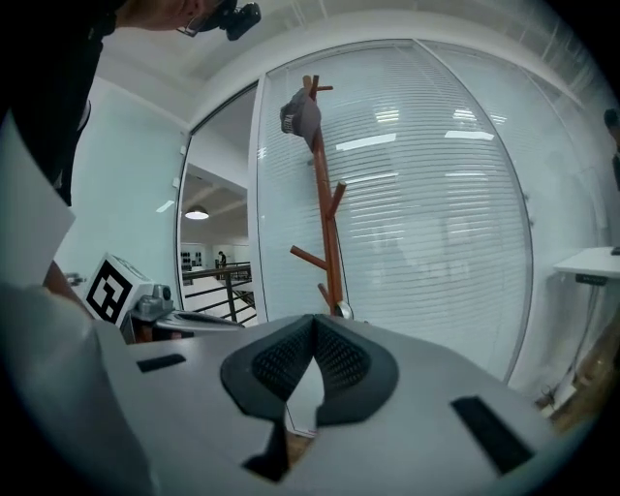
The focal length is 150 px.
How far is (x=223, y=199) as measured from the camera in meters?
3.664

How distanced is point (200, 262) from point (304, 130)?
20.611ft

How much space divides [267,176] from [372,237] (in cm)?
48.4

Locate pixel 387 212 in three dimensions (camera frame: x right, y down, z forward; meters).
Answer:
(0.238, -0.101, 0.423)

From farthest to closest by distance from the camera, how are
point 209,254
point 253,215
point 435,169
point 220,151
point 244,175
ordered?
1. point 209,254
2. point 244,175
3. point 220,151
4. point 253,215
5. point 435,169

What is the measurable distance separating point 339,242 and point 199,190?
4264 mm

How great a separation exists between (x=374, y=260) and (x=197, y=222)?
195.11 inches

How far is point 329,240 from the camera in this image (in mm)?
322

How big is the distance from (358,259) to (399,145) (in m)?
0.423

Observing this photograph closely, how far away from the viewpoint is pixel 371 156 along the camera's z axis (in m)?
0.441

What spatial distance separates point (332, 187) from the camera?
48.6 cm

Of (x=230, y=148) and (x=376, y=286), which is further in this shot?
(x=230, y=148)

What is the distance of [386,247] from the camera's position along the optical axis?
0.423m

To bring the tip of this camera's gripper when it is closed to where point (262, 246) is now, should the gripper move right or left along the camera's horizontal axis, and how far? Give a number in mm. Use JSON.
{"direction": "left", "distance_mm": 193}

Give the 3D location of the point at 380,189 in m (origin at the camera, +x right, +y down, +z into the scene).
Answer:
(0.220, -0.179, 0.432)

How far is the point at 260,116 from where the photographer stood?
2.032 feet

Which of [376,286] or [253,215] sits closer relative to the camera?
[376,286]

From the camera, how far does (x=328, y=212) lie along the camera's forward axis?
315mm

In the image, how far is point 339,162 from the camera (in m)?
0.479

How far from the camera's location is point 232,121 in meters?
1.239

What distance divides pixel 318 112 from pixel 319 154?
0.357 ft

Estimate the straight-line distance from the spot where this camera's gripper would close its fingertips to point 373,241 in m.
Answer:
0.390

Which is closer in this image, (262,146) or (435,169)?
(435,169)

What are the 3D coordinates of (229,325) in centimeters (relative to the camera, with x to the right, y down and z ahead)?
(-10.1, 9.8, 15.1)

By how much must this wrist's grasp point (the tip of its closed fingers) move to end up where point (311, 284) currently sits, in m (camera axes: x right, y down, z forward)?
(0.005, 0.087, 0.397)

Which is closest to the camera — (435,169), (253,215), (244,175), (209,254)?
(435,169)

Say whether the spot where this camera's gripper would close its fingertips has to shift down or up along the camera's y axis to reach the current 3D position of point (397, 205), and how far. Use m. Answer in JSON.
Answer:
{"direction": "up", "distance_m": 0.175}
